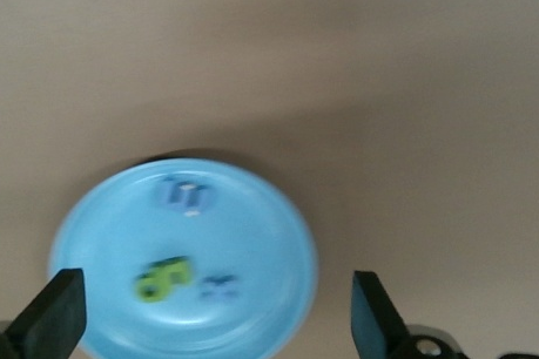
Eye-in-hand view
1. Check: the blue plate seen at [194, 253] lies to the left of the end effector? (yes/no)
Yes.
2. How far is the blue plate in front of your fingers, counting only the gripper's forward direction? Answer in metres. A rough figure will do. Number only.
0.20
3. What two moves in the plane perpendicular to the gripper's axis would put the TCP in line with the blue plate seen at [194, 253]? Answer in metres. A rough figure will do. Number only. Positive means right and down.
(-0.03, 0.06)
